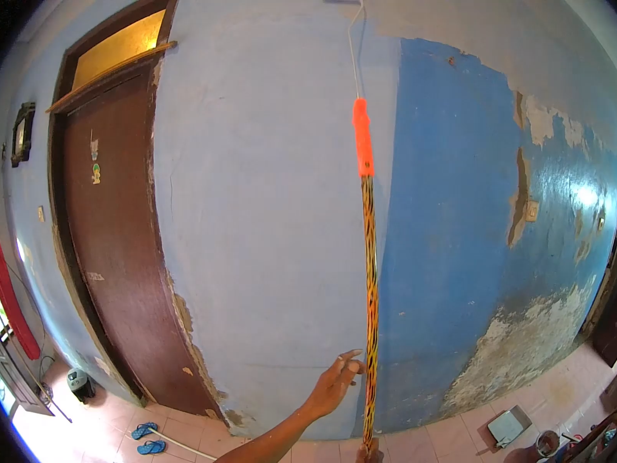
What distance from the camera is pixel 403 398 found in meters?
0.913

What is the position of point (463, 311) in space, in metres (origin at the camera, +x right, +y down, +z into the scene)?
(0.597, 0.311, 0.743)

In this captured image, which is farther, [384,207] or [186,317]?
[186,317]

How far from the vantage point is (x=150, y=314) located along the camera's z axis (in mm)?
856

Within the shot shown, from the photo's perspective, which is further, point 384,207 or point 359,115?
point 384,207

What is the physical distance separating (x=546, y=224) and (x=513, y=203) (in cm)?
28.9

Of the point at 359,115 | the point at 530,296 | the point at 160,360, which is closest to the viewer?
the point at 359,115

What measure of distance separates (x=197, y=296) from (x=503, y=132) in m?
1.181

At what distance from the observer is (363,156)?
1.362ft

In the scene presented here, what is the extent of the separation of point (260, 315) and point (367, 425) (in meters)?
0.484

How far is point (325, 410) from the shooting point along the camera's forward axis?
32.6 centimetres

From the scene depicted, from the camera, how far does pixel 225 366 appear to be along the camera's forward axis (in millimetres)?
821

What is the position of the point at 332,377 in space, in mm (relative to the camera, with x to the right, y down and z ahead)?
(39, 262, 369)

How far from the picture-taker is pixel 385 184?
0.613m

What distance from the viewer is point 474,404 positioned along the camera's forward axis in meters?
1.003

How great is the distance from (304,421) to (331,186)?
22.06 inches

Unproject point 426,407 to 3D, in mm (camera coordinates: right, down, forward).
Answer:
(656, 1012, 958)

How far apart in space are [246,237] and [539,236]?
1138 millimetres

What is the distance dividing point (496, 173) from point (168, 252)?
1.124m

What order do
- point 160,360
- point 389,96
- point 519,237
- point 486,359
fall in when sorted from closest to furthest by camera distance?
point 389,96 < point 519,237 < point 486,359 < point 160,360

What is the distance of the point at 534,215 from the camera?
60.9 cm

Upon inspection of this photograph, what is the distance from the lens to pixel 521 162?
1.853ft

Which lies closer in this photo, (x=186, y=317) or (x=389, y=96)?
(x=389, y=96)
